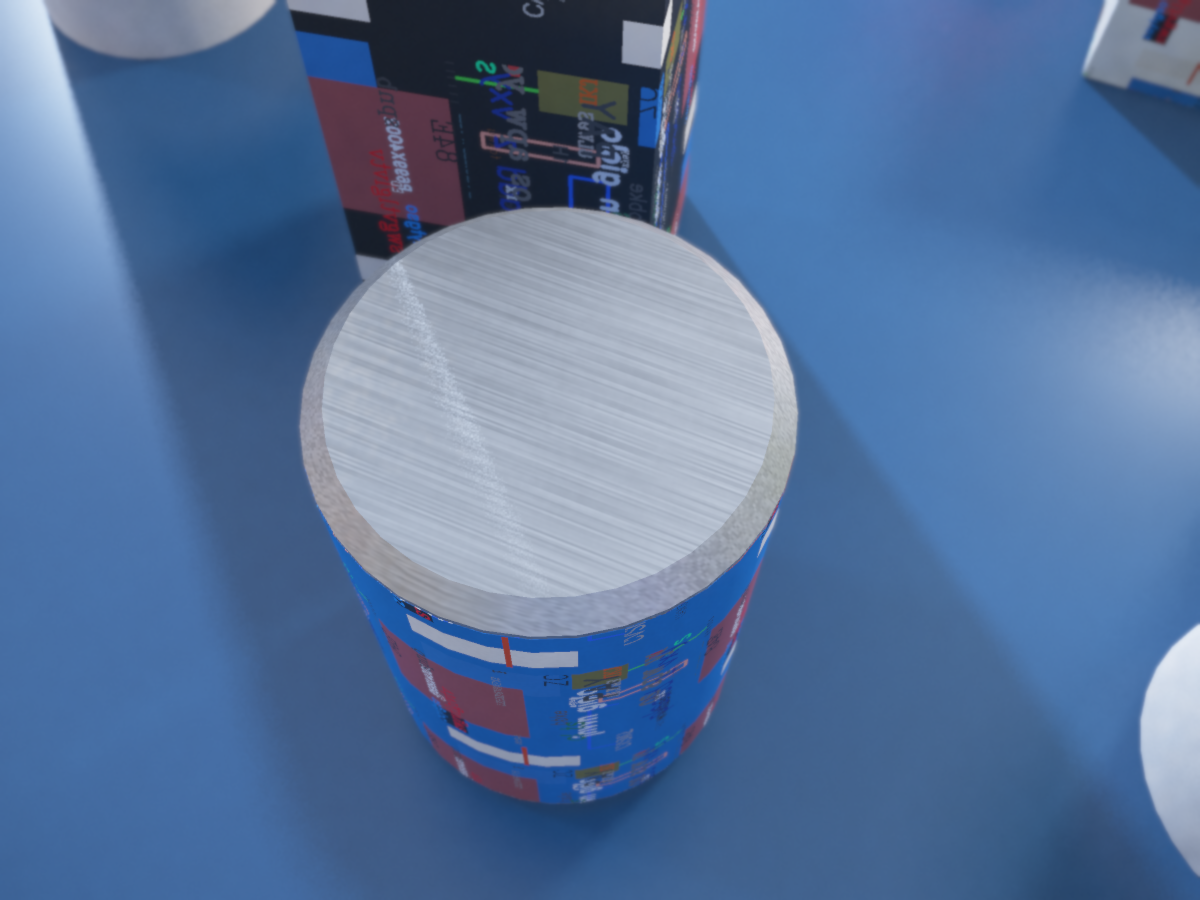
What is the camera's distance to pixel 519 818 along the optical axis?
0.26 meters

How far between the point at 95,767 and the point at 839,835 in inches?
6.26

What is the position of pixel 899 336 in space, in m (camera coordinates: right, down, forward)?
(0.078, -0.030, 0.314)

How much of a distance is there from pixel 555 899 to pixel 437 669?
0.08 m

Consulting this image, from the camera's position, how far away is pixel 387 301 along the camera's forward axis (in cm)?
18.4

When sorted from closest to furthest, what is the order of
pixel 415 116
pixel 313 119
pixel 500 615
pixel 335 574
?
1. pixel 500 615
2. pixel 415 116
3. pixel 335 574
4. pixel 313 119

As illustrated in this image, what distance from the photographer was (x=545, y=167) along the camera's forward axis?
0.768ft

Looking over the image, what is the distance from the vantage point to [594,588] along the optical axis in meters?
0.16

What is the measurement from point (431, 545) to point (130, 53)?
0.26 metres

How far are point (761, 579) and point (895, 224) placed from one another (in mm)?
114

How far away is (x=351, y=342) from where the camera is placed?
0.592ft

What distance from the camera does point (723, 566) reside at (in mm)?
167

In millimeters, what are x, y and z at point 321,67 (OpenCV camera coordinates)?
(-51, -71, 223)

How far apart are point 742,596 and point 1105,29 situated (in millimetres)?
240

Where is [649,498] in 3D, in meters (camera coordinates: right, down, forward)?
(0.007, 0.007, 0.168)

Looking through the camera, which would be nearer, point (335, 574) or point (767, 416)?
point (767, 416)

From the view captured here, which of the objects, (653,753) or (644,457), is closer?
(644,457)

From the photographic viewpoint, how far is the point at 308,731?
0.864 ft

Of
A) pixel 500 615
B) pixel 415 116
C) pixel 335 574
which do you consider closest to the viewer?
pixel 500 615

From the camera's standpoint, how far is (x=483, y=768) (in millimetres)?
238

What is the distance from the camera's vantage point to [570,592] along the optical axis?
16.2 centimetres

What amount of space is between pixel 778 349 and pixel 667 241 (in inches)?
0.98
